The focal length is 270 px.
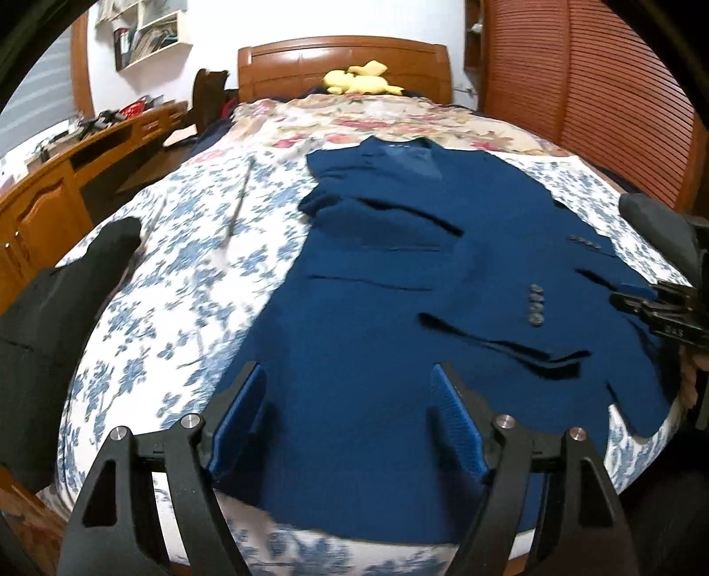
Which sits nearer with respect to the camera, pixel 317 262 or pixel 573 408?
pixel 573 408

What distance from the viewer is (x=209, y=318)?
0.650 feet

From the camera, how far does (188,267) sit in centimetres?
26.4

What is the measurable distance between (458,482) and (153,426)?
0.616 feet

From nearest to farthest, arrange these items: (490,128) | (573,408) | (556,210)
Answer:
(573,408) < (556,210) < (490,128)

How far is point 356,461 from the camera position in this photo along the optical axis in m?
0.122

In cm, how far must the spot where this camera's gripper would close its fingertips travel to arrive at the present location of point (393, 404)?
3.5

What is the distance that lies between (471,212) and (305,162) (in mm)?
333

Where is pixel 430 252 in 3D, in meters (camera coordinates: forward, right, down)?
(0.248, 0.077, -0.045)

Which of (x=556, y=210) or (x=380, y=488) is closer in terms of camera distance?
(x=380, y=488)

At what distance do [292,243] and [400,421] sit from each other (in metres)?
0.219

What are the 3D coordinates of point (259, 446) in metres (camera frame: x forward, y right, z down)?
(0.128, -0.049, 0.079)

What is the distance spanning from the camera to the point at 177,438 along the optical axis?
6.0 centimetres

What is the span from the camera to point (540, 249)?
26.3 cm

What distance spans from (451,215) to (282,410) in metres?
0.280

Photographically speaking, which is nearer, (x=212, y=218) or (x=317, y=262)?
(x=317, y=262)

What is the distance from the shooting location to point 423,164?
0.472m

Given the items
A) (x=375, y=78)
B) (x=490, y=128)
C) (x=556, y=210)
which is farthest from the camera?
(x=375, y=78)

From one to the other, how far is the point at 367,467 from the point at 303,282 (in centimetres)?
14.6

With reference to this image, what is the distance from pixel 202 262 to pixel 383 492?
0.809 ft

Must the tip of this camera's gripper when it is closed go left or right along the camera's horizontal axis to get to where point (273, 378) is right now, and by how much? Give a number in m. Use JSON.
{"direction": "left", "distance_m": 0.045}

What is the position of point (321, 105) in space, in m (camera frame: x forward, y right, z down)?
(1.162, -0.146, -1.014)

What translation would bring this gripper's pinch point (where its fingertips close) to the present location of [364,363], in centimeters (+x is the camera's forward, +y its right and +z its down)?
(3.0, 0.9, 0.3)

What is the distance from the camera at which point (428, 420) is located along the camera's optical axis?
13.5 centimetres

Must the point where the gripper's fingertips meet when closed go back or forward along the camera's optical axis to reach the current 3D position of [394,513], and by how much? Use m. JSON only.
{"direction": "back", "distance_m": 0.029}

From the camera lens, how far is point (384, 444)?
0.128m

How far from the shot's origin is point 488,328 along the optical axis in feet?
0.599
